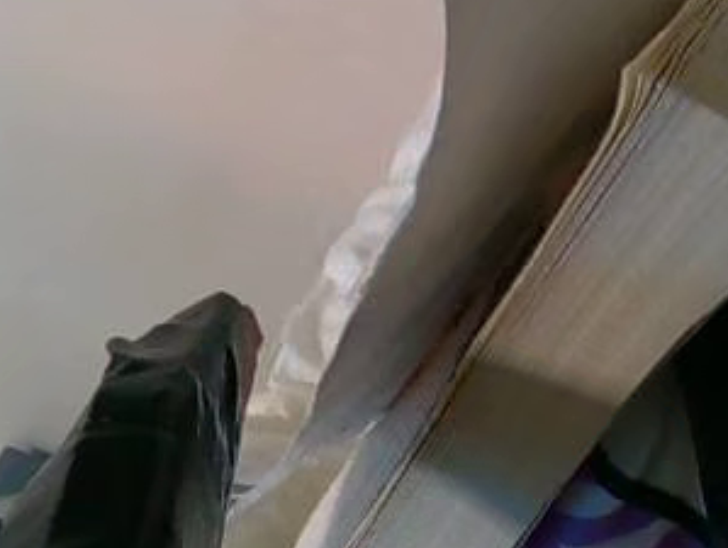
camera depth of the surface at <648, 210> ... 78 mm
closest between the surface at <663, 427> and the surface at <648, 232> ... The surface at <648, 232>
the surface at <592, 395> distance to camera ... 89 mm
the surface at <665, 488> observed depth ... 97 mm
